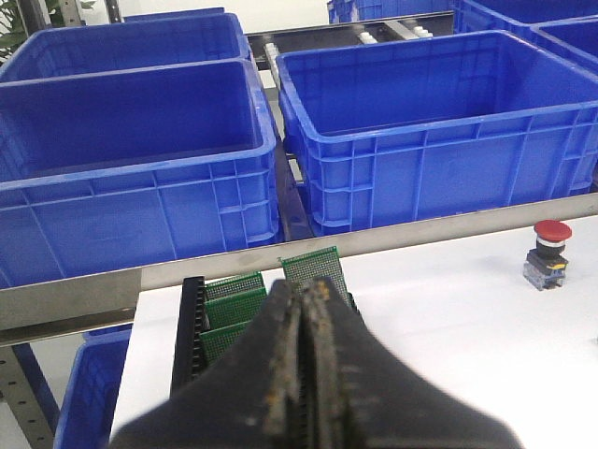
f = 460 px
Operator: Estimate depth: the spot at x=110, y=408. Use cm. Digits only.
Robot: 105.2
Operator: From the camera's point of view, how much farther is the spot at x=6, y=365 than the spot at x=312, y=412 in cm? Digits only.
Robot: 67.5
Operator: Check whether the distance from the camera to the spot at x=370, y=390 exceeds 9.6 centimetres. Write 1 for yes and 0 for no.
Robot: 0
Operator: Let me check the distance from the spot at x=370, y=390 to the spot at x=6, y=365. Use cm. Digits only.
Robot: 89.4
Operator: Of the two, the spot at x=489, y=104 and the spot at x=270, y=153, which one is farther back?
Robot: spot at x=489, y=104
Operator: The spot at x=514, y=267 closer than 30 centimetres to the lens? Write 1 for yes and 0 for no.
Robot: 0
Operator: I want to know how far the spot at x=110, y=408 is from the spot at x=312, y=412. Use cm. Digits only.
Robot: 113.4
